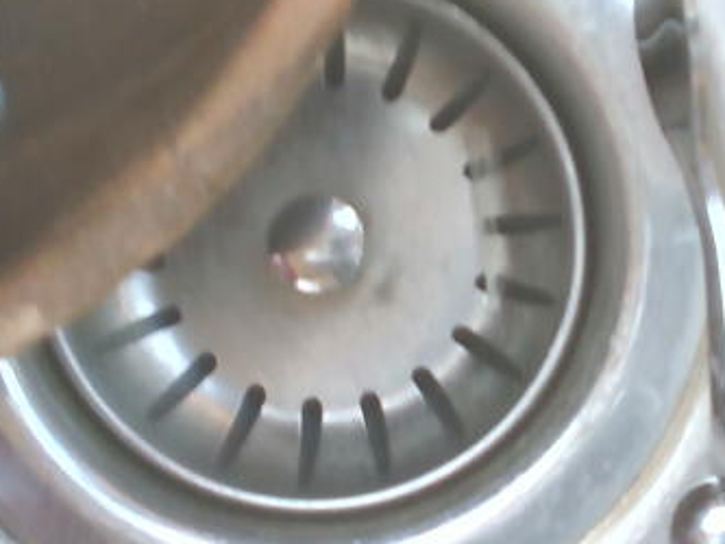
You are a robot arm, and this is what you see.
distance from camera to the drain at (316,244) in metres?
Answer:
0.200 m
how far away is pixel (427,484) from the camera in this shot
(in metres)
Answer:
0.187 m
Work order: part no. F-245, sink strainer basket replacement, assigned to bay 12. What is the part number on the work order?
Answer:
The part number is F-245.
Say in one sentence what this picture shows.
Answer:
The picture is a close-up of a round metal sink strainer with slots around its edge and a shiny knob-like piece in the middle.
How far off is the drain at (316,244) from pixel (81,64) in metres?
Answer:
0.053 m
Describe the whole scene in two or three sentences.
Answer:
A slotted metal strainer sits in a round metal drain, seen from above. A brown object with a curved rim covers the upper left part of it. More shiny metal is visible along the right side, and the image is slightly blurry.
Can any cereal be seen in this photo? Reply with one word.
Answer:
No
